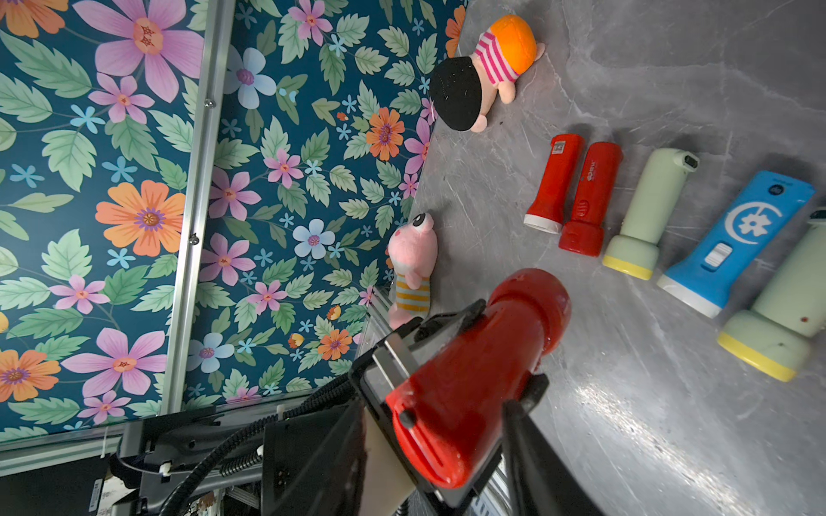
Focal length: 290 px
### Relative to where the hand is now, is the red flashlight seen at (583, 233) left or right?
Right

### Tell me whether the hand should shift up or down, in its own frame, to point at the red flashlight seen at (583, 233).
Down

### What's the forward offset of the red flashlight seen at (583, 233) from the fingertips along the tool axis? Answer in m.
About 0.236m

